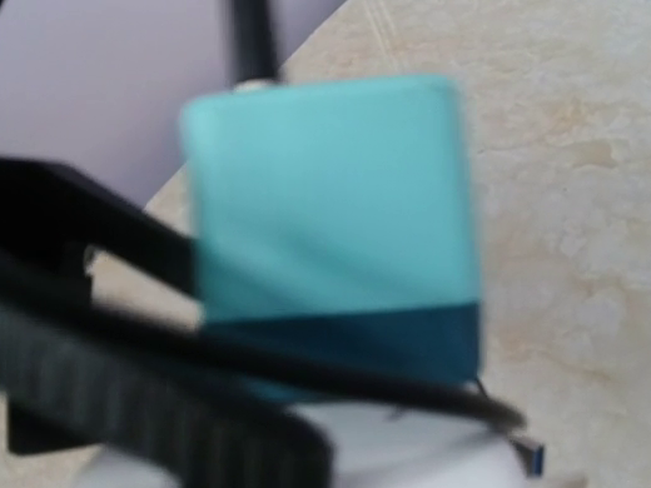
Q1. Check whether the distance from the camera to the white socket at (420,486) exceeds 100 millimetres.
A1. No

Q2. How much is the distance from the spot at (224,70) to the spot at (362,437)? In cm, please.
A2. 59.9 centimetres

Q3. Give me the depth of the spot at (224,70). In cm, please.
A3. 63.1 centimetres

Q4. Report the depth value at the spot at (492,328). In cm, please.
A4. 36.8 centimetres

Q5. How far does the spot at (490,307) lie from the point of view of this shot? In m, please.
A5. 0.377 metres

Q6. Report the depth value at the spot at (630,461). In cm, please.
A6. 29.2 centimetres

